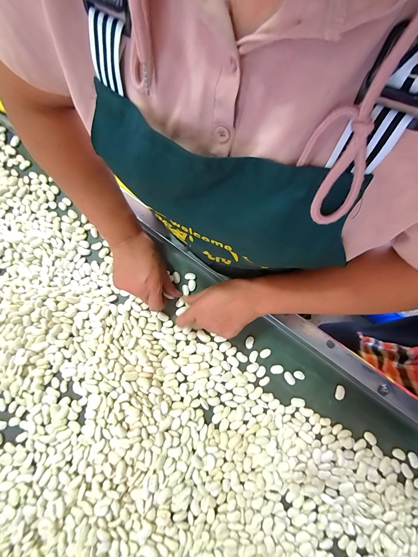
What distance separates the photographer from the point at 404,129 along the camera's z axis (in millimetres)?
144

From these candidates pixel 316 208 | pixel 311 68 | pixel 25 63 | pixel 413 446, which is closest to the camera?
pixel 311 68

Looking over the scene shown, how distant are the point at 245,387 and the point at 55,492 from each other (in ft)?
1.063

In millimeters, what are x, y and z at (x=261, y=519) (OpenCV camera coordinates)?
(79, 359, 383)

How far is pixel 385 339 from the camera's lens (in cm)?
60.5

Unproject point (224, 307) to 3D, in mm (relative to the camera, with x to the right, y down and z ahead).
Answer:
(23, 42, 377)

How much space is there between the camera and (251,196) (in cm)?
20.6

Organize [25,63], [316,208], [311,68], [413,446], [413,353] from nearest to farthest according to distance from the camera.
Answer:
1. [311,68]
2. [316,208]
3. [25,63]
4. [413,446]
5. [413,353]

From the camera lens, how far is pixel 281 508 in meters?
0.393

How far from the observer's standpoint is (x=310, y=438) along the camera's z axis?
16.07 inches

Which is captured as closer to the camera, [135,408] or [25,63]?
[25,63]

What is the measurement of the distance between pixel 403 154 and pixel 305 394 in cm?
38.0

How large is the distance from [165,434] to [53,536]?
0.656ft

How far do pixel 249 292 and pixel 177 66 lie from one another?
26.5cm

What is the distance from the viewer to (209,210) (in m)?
0.231

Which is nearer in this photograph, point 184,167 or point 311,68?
point 311,68

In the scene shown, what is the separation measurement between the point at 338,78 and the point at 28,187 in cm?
56.5

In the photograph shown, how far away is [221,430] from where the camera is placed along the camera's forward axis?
1.357 ft

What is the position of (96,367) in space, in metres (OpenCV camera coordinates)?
(-0.186, 0.148, 0.428)

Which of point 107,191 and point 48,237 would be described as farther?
point 48,237

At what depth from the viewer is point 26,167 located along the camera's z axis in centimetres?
51.9

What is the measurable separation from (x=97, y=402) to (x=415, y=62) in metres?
0.503

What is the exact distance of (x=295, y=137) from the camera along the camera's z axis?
0.167 metres
